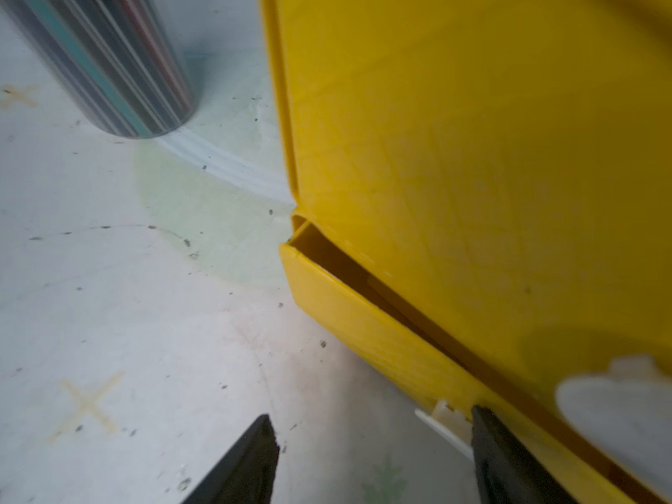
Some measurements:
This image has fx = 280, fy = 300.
**Before approaching the drawer at (x=482, y=152), how far must I move horizontally and vertically to be lined up?**
right: 16mm, then up: 81mm

